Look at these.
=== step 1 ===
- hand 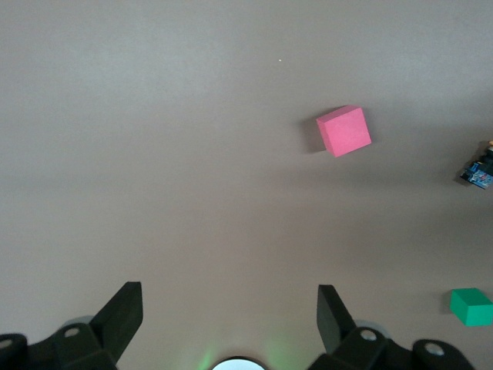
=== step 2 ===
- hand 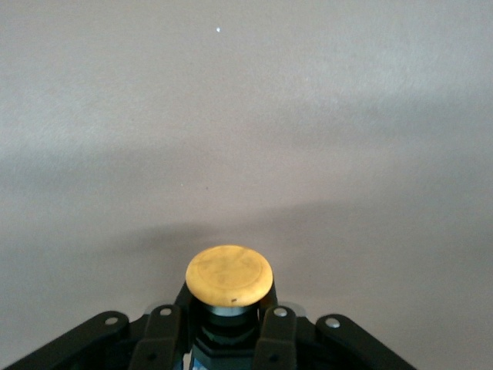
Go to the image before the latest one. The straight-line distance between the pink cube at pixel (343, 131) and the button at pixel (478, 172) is 26.0 cm.
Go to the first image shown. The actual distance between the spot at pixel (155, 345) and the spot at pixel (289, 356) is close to 30.7 cm.
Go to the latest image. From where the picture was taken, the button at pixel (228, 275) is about 12.8 cm away.
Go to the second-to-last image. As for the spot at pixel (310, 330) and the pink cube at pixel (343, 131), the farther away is the spot at pixel (310, 330).
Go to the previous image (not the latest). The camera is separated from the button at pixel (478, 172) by 50.8 cm.
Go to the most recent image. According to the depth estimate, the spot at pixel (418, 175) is 23.0 cm from the camera.
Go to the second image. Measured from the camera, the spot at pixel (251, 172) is 22.1 cm away.
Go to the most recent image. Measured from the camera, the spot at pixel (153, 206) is 22.2 cm away.
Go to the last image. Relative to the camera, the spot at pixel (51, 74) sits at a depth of 19.8 cm.
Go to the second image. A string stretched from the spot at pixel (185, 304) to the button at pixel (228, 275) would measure 2.2 cm.
